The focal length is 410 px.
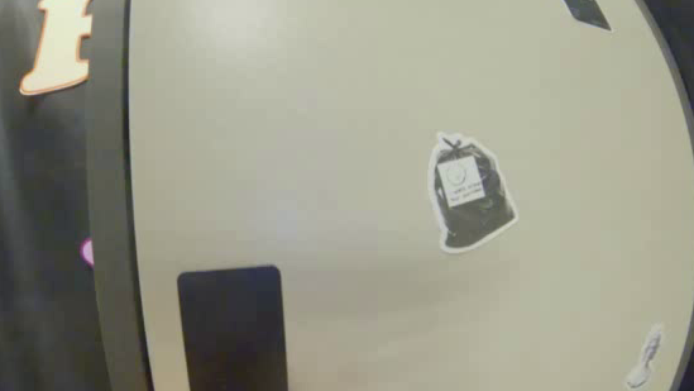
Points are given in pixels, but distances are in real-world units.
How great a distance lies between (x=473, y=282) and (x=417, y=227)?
40 millimetres

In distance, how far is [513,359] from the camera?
7.04 inches

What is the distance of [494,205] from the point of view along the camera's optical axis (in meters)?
0.181

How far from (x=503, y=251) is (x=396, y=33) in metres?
0.121

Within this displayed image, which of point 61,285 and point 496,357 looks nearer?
point 496,357

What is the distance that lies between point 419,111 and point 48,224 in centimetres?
68.0

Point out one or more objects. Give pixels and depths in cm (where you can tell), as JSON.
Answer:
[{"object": "small dark square sticker", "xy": [582, 4]}, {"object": "small pale footprint-shaped sticker", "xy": [645, 357]}, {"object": "dark bag-shaped sticker", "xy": [472, 192], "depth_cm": 17.8}]

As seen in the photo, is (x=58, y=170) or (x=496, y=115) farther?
(x=58, y=170)

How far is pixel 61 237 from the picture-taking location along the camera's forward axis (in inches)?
22.90

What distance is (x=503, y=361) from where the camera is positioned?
0.177 metres

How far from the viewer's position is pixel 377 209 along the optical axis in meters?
0.164

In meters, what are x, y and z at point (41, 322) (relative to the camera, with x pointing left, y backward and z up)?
(0.519, -0.539, -0.246)

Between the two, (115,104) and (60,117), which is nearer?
(115,104)

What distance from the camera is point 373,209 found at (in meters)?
0.163

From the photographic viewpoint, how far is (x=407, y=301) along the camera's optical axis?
165 mm

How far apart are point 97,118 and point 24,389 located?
0.735 metres

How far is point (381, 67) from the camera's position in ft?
0.566

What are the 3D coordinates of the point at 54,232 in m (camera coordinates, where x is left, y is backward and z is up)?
(0.495, -0.580, -0.063)
